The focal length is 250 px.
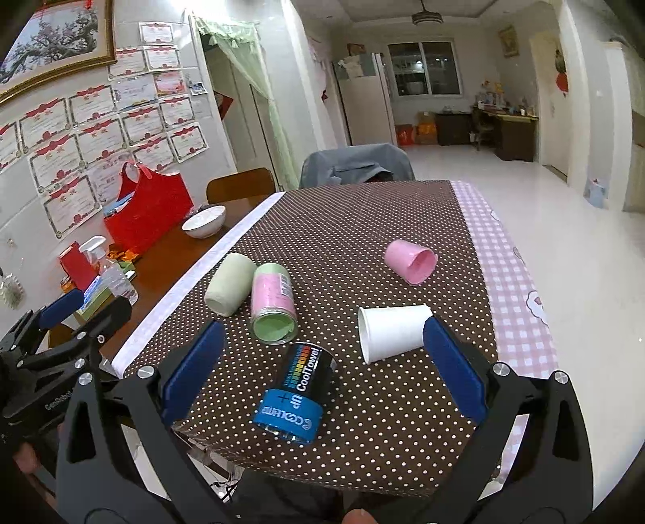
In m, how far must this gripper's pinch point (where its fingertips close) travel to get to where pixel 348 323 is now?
0.25

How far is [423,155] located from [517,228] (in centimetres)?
245.5

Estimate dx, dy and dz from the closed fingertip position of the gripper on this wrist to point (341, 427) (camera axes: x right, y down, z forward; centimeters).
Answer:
(1.9, 16.5, 9.9)

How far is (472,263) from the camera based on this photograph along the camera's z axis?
0.39 m

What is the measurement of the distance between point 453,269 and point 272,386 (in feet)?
1.14

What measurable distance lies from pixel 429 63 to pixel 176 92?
15.048 ft

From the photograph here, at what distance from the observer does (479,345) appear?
0.26 meters

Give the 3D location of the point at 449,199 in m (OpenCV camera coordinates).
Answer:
(0.348, -0.136, 0.619)

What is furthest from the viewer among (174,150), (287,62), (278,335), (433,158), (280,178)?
(433,158)

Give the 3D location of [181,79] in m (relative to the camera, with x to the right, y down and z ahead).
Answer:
(-0.888, -1.055, 1.098)

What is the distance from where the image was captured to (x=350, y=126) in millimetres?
3585

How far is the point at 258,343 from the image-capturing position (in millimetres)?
357

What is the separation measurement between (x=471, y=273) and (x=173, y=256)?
2.666 ft

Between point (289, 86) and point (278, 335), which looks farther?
point (289, 86)

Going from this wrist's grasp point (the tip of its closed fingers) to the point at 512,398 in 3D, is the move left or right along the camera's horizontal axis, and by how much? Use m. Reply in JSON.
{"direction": "right", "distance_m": 0.056}

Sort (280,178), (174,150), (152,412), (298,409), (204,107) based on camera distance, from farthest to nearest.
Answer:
(280,178) > (204,107) > (174,150) > (298,409) > (152,412)

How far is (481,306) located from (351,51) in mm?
4176

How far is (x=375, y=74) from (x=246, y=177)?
3.09 m

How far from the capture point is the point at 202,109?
1.33 meters

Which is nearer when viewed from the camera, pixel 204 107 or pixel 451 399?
pixel 451 399

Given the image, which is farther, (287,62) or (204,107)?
(287,62)

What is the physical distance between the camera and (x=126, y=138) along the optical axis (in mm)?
844

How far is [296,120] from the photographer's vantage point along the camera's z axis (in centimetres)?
225.3

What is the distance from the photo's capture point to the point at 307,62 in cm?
200.6

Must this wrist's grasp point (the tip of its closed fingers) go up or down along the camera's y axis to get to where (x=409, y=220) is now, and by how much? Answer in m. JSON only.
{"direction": "up", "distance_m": 0.104}

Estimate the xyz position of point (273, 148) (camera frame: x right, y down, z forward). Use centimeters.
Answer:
(-51.5, -103.0, 240.4)

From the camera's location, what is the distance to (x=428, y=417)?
210 millimetres
